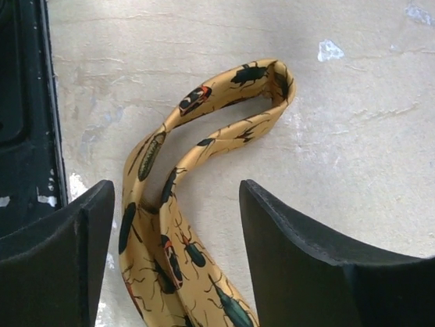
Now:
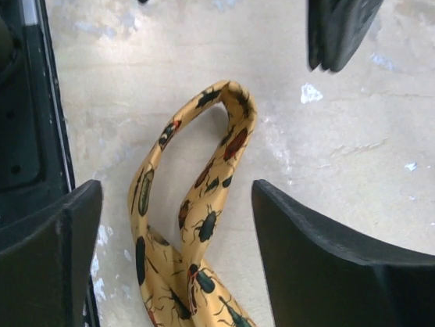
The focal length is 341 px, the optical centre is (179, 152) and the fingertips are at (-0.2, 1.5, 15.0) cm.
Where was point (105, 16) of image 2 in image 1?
out of view
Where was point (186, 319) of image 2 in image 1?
[169, 294]
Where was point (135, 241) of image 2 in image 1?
[125, 206]
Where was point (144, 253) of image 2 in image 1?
[131, 220]
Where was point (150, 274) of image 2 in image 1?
[132, 243]
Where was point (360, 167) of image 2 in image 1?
[383, 134]
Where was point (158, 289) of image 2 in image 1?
[141, 260]
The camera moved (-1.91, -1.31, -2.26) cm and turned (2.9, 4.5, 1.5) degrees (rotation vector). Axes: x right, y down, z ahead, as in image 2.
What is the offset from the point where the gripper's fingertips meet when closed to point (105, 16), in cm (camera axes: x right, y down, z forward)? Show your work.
In image 1: out of view, so can't triangulate
Depth ≈ 27.4 cm
Right of the camera = (x - centre x) × depth / focal length = (105 - 179) × 27.4 / 341 = -5.9 cm
Down from the camera = (y - centre y) × depth / focal length = (16 - 152) × 27.4 / 341 = -10.9 cm
Offset = (right, down, depth) - fingertips = (-5.9, -10.9, 27.4) - (-0.2, 1.5, 15.0) = (-5.7, -12.4, 12.4) cm
Is that point where the fingertips would close? no
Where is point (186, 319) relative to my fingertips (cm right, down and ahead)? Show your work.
In image 1: (169, 294)
Lens distortion: small
Corrected for the turn = (169, 294) rotated by (-2.9, -4.5, -1.5) degrees = (146, 316)
Disparity in x = 146 - 186 = -40 px
Pixels from centre = 146 - 179 = -33 px
Depth = (focal length × move right - pixels from centre × move ahead) / disparity = (341 × (-1.91) - (-33) × (-2.26)) / (-40) = (-651.31 - 74.58) / (-40) = -725.89 / (-40) = 18.1 cm
Right of the camera ≈ 0.3 cm
Down from the camera ≈ 9.0 cm
Offset = (right, down, depth) - fingertips = (0.3, 9.0, 18.1) - (-0.2, 1.5, 15.0) = (0.5, 7.5, 3.1) cm
Is that point where the fingertips would close? no
